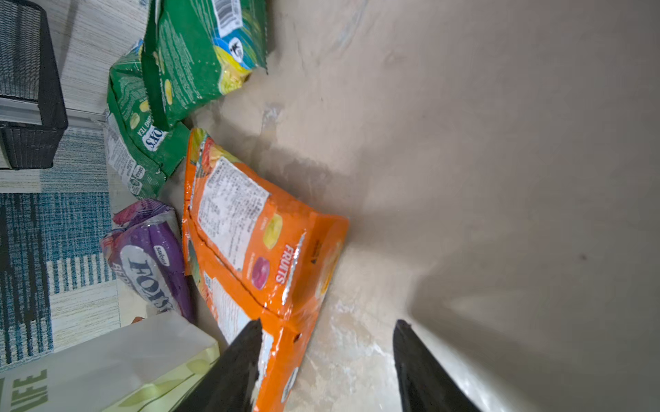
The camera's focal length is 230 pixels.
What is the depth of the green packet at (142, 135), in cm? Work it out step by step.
True span ≈ 12.7 cm
Opposite edges: (109, 72), (166, 180)
Span in the image = √((166 − 109)² + (180 − 72)²) = 122 px
Depth = focal length × true span / span in the image = 230 × 12.7 / 122 = 23.9 cm
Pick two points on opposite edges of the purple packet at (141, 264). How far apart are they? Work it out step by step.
True span ≈ 7.1 cm
Opposite edges: (112, 269), (182, 258)
Span in the image = √((182 − 112)² + (269 − 258)²) = 71 px
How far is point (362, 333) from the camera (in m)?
0.12
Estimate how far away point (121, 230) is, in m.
0.25
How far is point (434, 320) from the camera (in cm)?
9.8
